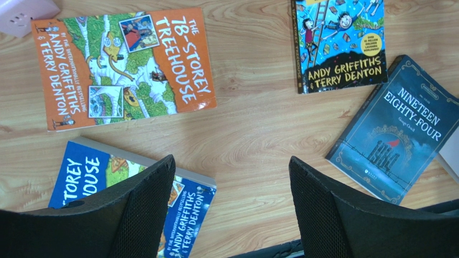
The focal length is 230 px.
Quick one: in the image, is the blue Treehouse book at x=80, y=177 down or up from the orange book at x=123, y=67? Down.
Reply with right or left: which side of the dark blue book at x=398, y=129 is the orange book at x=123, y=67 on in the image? Left.
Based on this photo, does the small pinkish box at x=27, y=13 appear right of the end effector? No.
